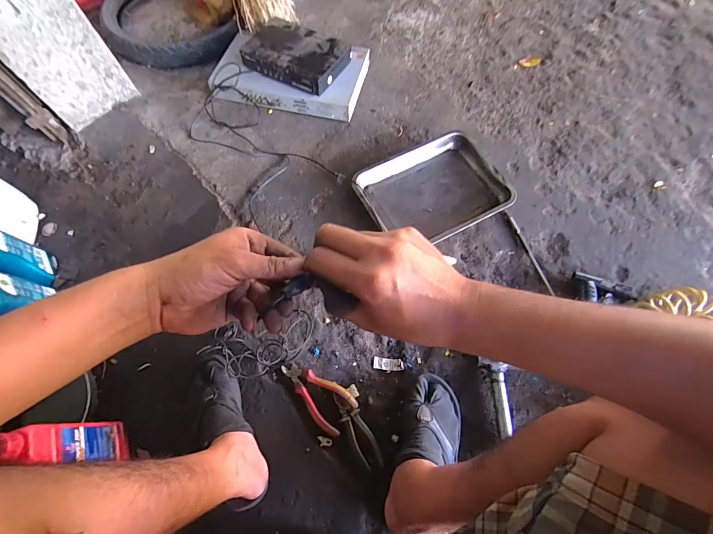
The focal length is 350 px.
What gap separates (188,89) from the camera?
1068 millimetres

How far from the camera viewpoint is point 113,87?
3.231ft

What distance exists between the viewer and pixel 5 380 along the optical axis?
22.6cm

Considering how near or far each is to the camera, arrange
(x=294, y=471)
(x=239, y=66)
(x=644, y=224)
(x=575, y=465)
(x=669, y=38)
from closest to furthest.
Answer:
(x=575, y=465) → (x=294, y=471) → (x=644, y=224) → (x=239, y=66) → (x=669, y=38)

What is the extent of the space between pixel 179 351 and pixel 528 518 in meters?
0.685

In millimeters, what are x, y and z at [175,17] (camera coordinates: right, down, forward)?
(-628, -868, 1202)

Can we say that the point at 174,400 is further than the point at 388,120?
No

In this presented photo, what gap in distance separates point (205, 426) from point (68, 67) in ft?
3.161

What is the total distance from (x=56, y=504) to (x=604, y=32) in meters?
1.641

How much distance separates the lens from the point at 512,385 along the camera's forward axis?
727mm

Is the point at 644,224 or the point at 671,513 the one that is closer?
the point at 671,513

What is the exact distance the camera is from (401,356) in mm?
765

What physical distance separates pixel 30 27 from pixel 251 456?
1.059 m

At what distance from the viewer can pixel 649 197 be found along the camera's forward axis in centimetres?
89.6

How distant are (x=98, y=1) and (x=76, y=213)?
828 mm

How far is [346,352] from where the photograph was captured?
76.0 centimetres

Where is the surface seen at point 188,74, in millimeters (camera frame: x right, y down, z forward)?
(-530, -606, 1093)

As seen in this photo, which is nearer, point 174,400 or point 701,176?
point 174,400

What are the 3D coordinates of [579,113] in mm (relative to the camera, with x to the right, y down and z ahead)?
(635, -439, 1008)

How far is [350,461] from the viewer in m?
0.670

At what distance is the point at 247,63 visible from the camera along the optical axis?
39.12 inches

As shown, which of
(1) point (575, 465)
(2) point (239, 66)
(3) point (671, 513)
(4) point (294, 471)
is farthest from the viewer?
(2) point (239, 66)

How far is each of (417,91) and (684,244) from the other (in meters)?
0.799
